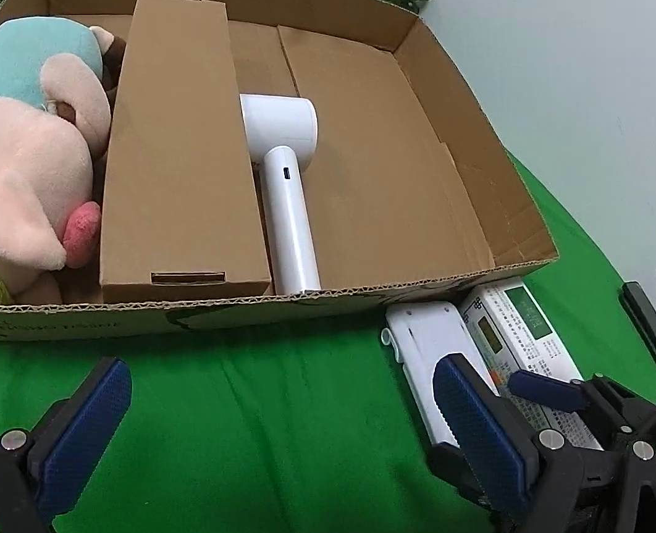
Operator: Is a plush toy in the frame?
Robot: Yes.
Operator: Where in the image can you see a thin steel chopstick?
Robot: No thin steel chopstick visible.
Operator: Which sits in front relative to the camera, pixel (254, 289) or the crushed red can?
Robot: Not in frame.
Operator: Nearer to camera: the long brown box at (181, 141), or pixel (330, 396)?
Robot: long brown box at (181, 141)
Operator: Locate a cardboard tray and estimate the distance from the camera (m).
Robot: (477, 167), 0.372 m
